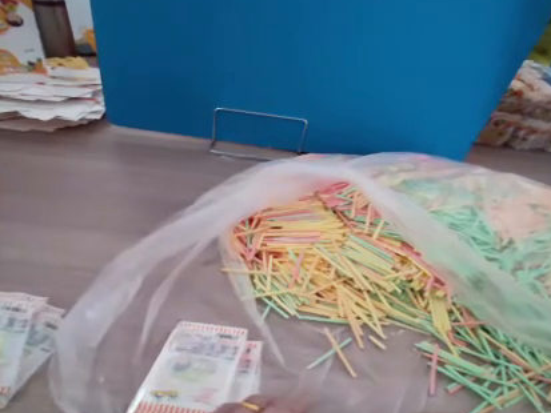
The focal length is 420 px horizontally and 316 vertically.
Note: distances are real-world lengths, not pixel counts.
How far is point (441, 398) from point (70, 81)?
0.860m

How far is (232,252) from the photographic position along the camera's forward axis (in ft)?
1.550

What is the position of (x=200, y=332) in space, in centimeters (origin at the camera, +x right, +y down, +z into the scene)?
(-6.8, 15.1, 36.3)

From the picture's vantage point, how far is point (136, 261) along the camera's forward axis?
0.407 metres

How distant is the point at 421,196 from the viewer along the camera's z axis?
502mm

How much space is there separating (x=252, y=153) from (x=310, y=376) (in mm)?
491

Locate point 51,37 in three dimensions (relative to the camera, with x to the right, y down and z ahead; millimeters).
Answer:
(-468, -466, 954)

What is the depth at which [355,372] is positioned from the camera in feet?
1.175

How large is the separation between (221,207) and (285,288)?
138 millimetres

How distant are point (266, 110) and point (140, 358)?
51.7cm

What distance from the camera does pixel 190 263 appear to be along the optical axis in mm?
447

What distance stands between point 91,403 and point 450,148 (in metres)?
0.673

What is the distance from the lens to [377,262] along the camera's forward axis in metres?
0.451

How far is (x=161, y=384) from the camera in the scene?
31.4 cm

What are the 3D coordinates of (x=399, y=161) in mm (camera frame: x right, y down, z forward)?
(181, -85, 618)

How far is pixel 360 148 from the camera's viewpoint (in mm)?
714

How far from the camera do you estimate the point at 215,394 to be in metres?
0.312
